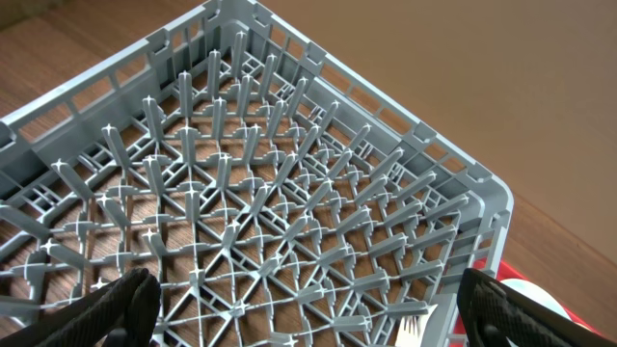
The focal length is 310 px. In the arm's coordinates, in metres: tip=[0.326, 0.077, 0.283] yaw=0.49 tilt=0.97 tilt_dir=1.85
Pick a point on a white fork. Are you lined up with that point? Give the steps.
White fork: pixel (414, 331)
Where the gripper would land if lowered vertically: (230, 322)
Error right in the image ≈ 0.220 m
Error up in the image ≈ -0.005 m
Image right, in the arm's axes = (cos(yaw), sin(yaw)) = (cos(0.49), sin(0.49)) = (0.882, 0.471)
Image up, in the arm's axes = (-sin(yaw), cos(yaw)) = (-0.471, 0.882)
Move = error right · image right + error up · image up = 0.220 · (0.882, 0.471) + (-0.005) · (-0.471, 0.882) = (0.196, 0.099) m
New position = tip + move = (0.326, 0.077) + (0.196, 0.099) = (0.522, 0.176) m
Length of the move = √(0.196² + 0.099²) = 0.220 m
Lined up (within 0.02 m)? 0.220 ≥ 0.02, so no
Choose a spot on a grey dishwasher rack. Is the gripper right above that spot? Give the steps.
Grey dishwasher rack: pixel (290, 194)
Where the gripper would land if lowered vertically: (230, 322)
Error right in the image ≈ 0.061 m
Error up in the image ≈ 0.161 m
Image right, in the arm's axes = (cos(yaw), sin(yaw)) = (cos(0.49), sin(0.49)) = (0.882, 0.471)
Image up, in the arm's axes = (-sin(yaw), cos(yaw)) = (-0.471, 0.882)
Move = error right · image right + error up · image up = 0.061 · (0.882, 0.471) + 0.161 · (-0.471, 0.882) = (-0.022, 0.171) m
New position = tip + move = (0.326, 0.077) + (-0.022, 0.171) = (0.304, 0.248) m
Length of the move = √((-0.022)² + 0.171²) = 0.172 m
Lined up (within 0.02 m)? 0.172 ≥ 0.02, so no
